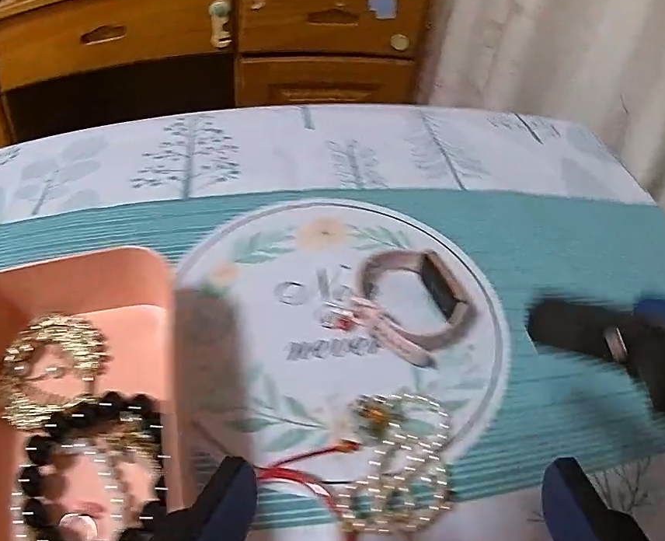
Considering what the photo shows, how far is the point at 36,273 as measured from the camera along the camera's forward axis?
0.229m

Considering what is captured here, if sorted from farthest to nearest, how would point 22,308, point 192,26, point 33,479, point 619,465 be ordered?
point 192,26 > point 22,308 > point 619,465 > point 33,479

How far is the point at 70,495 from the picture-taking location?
7.24 inches

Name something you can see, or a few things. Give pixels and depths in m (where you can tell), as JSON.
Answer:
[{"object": "black bead bracelet", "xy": [85, 483]}, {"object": "wooden desk", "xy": [179, 33], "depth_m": 0.756}, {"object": "pink watch", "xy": [412, 304], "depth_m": 0.276}, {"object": "pearl bracelet", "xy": [400, 476]}, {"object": "gold necklace", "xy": [47, 367]}]

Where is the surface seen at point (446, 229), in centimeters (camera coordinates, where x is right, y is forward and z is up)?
(7.8, 32.6, 2.9)

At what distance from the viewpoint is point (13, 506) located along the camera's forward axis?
17.6cm

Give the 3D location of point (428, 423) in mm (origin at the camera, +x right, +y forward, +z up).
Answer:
(47, 224, -75)

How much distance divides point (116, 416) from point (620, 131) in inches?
20.68

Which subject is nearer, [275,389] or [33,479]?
[33,479]

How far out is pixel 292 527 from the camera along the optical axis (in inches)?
7.29

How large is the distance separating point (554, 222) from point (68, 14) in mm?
852

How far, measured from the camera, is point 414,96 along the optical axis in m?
0.911

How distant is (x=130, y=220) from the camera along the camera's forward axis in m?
0.318

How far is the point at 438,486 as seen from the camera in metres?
0.199

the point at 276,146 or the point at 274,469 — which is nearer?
the point at 274,469

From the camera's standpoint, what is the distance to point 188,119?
1.362 feet

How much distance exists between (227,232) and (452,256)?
0.149m

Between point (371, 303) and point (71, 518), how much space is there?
0.619 ft
